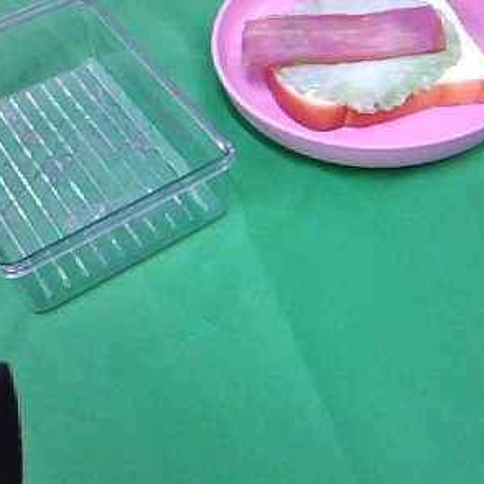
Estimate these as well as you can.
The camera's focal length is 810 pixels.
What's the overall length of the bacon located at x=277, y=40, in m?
I make the bacon located at x=277, y=40 about 0.126 m.

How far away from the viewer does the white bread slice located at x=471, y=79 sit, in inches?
About 19.5 in.

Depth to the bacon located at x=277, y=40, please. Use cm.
50.6 cm from the camera.

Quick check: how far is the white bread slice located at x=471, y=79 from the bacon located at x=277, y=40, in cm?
Approximately 12.2 cm.

